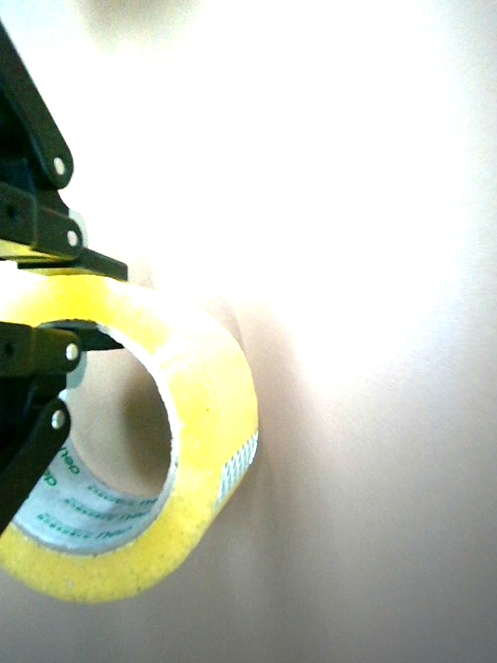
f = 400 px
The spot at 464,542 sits 17.0 centimeters from the camera.
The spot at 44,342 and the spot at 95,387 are 12.0 centimeters apart.
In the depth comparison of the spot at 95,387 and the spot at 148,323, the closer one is the spot at 148,323.
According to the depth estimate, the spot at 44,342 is 10.3 centimeters from the camera.
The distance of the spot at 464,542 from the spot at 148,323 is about 16.1 centimeters.
